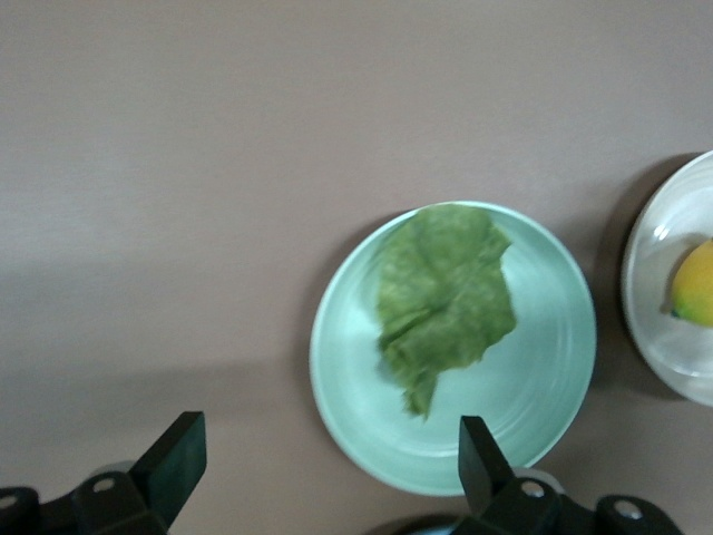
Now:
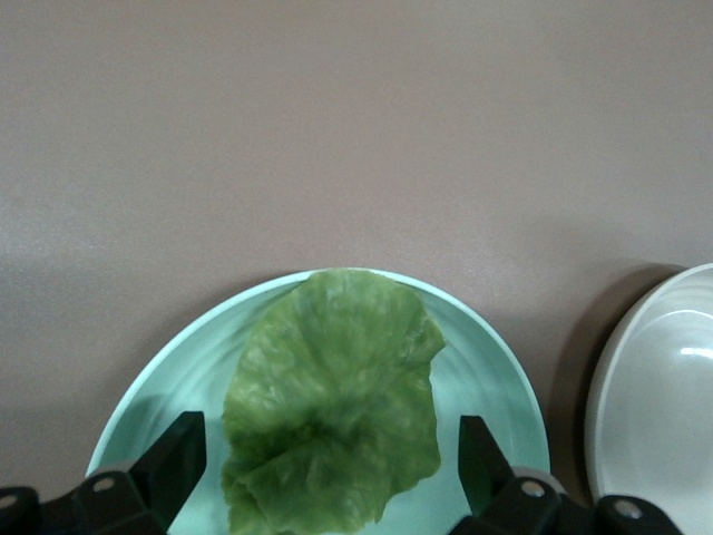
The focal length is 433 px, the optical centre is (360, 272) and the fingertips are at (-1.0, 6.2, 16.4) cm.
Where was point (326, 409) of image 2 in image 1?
[437, 294]
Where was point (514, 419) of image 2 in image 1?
[565, 288]
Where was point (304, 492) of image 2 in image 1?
[432, 347]
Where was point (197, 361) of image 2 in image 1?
[353, 277]
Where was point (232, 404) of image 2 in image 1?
[380, 299]
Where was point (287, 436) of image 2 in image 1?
[415, 315]
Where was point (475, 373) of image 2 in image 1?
[533, 260]
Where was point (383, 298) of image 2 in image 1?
[465, 219]
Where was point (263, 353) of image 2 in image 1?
[394, 266]
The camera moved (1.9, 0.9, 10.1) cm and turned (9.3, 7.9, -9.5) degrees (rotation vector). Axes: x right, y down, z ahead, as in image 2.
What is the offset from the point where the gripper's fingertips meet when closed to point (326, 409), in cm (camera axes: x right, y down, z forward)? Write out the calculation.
In image 1: (437, 294)
Lens distortion: small
Without the rotation = (437, 294) rotated by (-9.3, -7.9, 9.5) degrees = (367, 372)
Shift in x = 367 − 326 = 41 px
Pixels from centre = 367 − 360 = 7 px
Depth = (focal length × move right − pixels from centre × move ahead) ÷ shift = (433 × 1.9 − 7 × 10.1) ÷ 41 = (822.7 − 70.7) ÷ 41 = 752 ÷ 41 = 18.3 cm
Right of the camera = (x − centre x) × depth ÷ focal length = (326 − 360) × 18.3 ÷ 433 = -1.4 cm
Down from the camera = (y − centre y) × depth ÷ focal length = (409 − 272) × 18.3 ÷ 433 = 5.8 cm
From the fingertips = (right, down, depth) − fingertips = (-1.4, 5.8, 18.3) − (-1.0, 6.2, 16.4) = (-0.4, -0.4, 1.9) cm
Between the fingers? no
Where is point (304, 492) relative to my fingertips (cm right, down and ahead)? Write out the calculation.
In image 1: (432, 347)
Lens distortion: small
Without the rotation = (432, 347) rotated by (-9.3, -7.9, 9.5) degrees = (354, 427)
Shift in y = 427 − 492 = -65 px
Pixels from centre = 427 − 272 = 155 px
Depth = (focal length × move down − pixels from centre × move ahead) ÷ shift = (433 × 0.9 − 155 × 10.1) ÷ (-65) = (389.7 − 1565.5) ÷ (-65) = -1175.8 ÷ (-65) = 18.1 cm
Right of the camera = (x − centre x) × depth ÷ focal length = (304 − 360) × 18.1 ÷ 433 = -2.3 cm
Down from the camera = (y − centre y) × depth ÷ focal length = (492 − 272) × 18.1 ÷ 433 = 9.2 cm
From the fingertips = (right, down, depth) − fingertips = (-2.3, 9.2, 18.1) − (-1.0, 6.2, 16.4) = (-1.3, 3.0, 1.7) cm
Between the fingers? no
